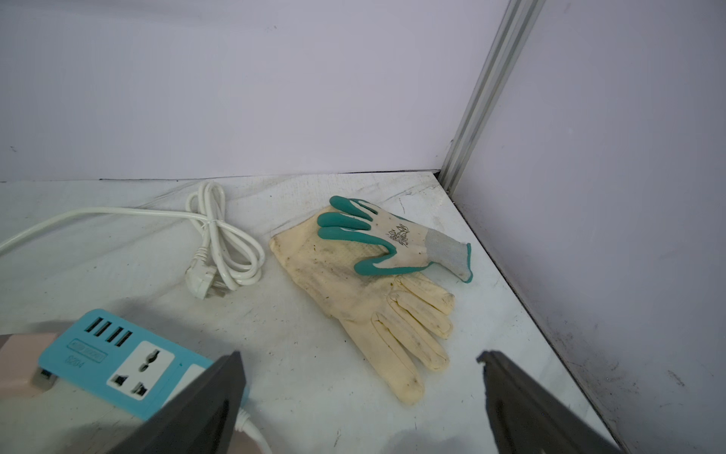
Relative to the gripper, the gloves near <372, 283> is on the right.
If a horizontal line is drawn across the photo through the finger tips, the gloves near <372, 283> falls above it.
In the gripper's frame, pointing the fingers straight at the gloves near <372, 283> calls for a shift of 0.02 meters right and 0.12 meters down.
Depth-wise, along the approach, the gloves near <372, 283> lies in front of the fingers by 0.19 meters.
